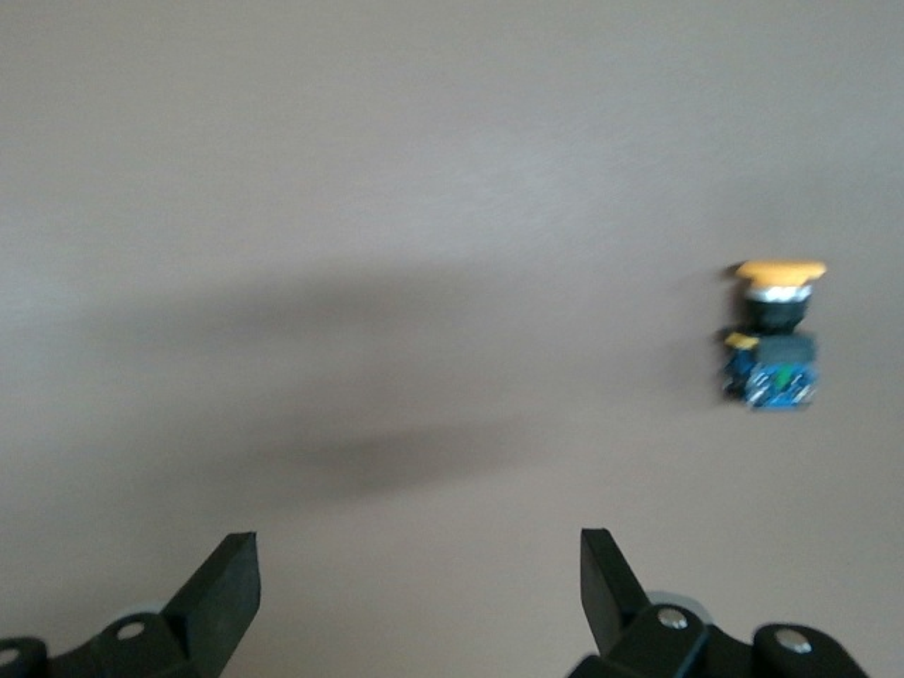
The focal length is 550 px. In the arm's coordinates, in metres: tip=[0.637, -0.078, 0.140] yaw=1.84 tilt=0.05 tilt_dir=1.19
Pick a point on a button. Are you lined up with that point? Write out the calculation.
Button: at (776, 332)
Where the gripper would land: (423, 410)
Error right in the picture ≈ 0.192 m
Error up in the picture ≈ 0.042 m
Picture right, in the arm's axes = (cos(yaw), sin(yaw)) = (cos(1.84), sin(1.84)) = (-0.266, 0.964)
Picture up, in the arm's axes = (-sin(yaw), cos(yaw)) = (-0.964, -0.266)
Move = error right × picture right + error up × picture up = 0.192 × (-0.266, 0.964) + 0.042 × (-0.964, -0.266) = (-0.092, 0.174) m
Goal = tip + move = (0.637, -0.078) + (-0.092, 0.174) = (0.545, 0.096) m
Length of the move = √((-0.092)² + 0.174²) = 0.197 m
Lined up (within 0.02 m)? 0.197 ≥ 0.02, so no
